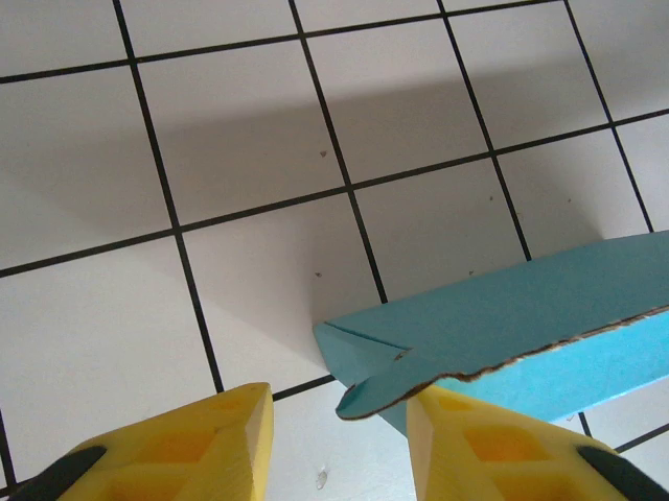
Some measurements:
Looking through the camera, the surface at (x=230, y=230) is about 227 millimetres away.
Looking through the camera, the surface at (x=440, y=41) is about 271 millimetres away.
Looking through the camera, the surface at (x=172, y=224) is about 222 millimetres away.
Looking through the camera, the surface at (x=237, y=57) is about 242 millimetres away.
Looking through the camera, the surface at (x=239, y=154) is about 234 millimetres away.
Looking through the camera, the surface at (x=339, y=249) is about 238 millimetres away.
